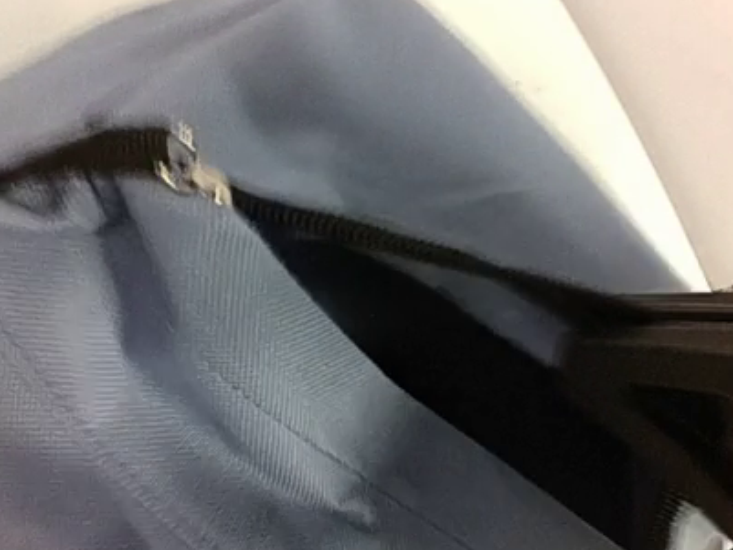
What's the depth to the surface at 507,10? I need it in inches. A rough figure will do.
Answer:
Around 20 inches.
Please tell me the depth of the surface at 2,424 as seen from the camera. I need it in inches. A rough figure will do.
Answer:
Roughly 6 inches.
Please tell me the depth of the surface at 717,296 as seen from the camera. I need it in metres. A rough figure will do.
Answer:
0.12 metres.
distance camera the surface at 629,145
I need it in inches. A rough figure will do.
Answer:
Somewhere near 22 inches.
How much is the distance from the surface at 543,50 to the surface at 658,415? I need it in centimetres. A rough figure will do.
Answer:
My estimate is 47 centimetres.
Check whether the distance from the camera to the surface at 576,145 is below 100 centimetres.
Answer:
Yes.
